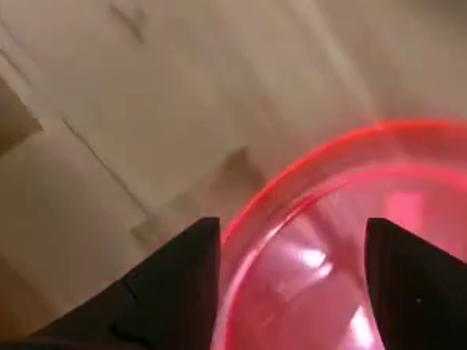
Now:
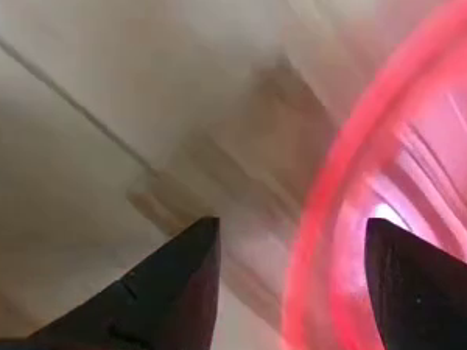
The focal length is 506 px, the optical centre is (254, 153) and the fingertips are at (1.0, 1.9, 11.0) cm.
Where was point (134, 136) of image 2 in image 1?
[141, 190]
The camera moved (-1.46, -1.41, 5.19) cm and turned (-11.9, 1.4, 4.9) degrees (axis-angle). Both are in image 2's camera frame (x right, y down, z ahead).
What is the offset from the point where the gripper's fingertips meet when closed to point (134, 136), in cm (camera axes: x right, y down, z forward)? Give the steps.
Match in image 1: (141, 190)
Lens distortion: small
Corrected for the turn = (141, 190) rotated by (11.9, -1.4, -4.9) degrees = (126, 95)
Shift in y = 95 - 136 = -41 px
Pixels from centre = 95 - 153 = -58 px
Depth = (focal length * move down - pixels from centre * move ahead) / shift = (506 * (-1.41) - (-58) * 5.19) / (-41) = (-713.46 - (-301.02)) / (-41) = -412.44 / (-41) = 10.1 cm
Right of the camera = (x - centre x) * depth / focal length = (134 - 254) * 10.1 / 506 = -2.4 cm
Down from the camera = (y - centre y) * depth / focal length = (136 - 153) * 10.1 / 506 = -0.3 cm
From the fingertips = (right, down, depth) - fingertips = (-2.4, -0.3, 10.1) - (1.0, 1.9, 11.0) = (-3.4, -2.2, -0.9) cm
Between the fingers? no
